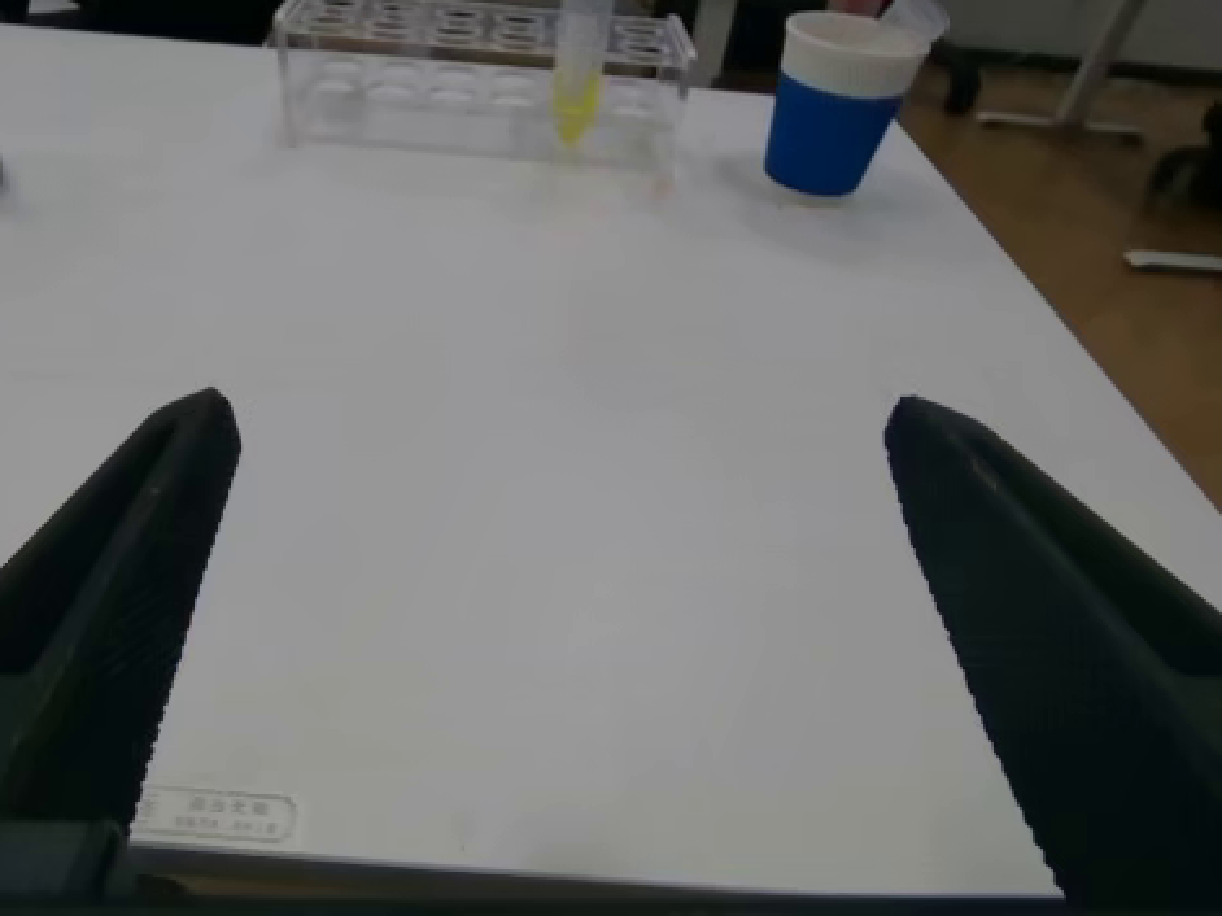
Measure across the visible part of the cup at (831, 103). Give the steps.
True span ≈ 6.3 cm
Endpoints: (777, 95), (893, 114)
Span in pixels = √((893 − 777)² + (114 − 95)²) = 118 px
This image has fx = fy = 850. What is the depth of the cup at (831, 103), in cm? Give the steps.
Depth = focal length × true span / span in pixels = 850 × 6.3 / 118 = 45.4 cm
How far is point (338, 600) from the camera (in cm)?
26.8
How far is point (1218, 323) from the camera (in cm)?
190.2
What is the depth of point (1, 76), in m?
0.570
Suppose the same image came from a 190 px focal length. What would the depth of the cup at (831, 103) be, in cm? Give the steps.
Depth = focal length × true span / span in pixels = 190 × 6.3 / 118 = 10.1 cm
